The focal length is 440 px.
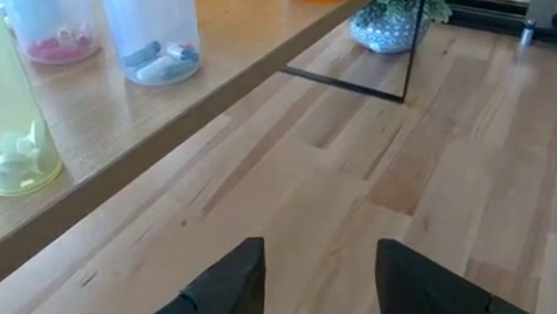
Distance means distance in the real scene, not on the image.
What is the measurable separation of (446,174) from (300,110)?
0.155 metres

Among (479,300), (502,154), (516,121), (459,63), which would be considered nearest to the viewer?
(479,300)

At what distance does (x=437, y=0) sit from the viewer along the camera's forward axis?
0.467 m

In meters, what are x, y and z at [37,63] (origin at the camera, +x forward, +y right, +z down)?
(0.205, -0.109, -0.042)

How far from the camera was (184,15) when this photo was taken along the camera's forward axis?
174 millimetres

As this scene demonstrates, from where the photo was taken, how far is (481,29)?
0.588 m

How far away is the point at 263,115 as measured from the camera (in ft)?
1.434

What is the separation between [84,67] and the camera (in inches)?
7.85

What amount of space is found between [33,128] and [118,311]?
0.173 metres

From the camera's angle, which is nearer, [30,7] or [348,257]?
[30,7]

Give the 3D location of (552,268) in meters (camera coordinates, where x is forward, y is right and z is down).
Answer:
(0.280, 0.179, 0.072)

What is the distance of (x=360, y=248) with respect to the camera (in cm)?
30.0

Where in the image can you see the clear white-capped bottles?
(151, 7)

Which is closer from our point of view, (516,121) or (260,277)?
(260,277)

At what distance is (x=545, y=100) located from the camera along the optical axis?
0.443 m

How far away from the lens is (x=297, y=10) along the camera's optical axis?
249 millimetres

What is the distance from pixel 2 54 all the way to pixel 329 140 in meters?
0.307

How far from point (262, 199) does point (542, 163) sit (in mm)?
236
